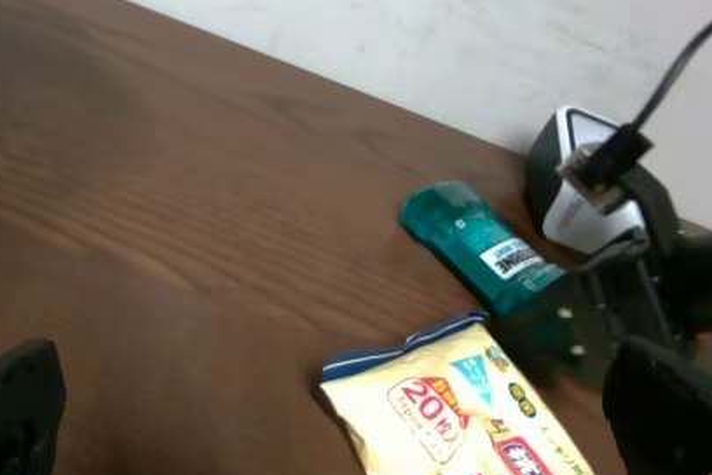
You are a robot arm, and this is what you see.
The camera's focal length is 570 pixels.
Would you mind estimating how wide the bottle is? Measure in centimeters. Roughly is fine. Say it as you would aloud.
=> Five centimetres
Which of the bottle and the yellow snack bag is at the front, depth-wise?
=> The yellow snack bag
